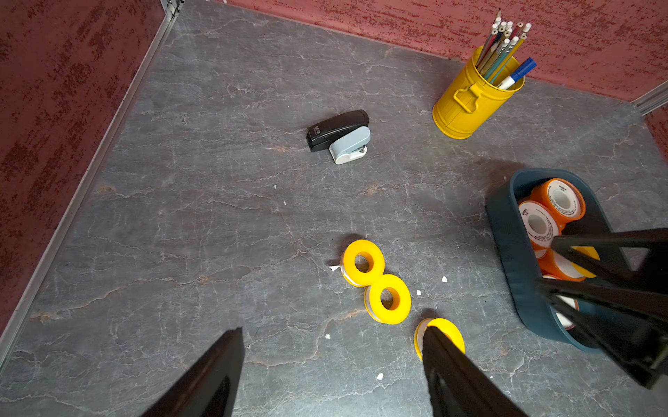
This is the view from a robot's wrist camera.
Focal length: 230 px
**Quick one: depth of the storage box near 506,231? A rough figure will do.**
0.36 metres

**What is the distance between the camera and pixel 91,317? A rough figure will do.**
0.27 metres

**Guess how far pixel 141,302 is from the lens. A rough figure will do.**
0.28 metres

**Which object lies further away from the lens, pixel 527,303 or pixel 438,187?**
pixel 438,187

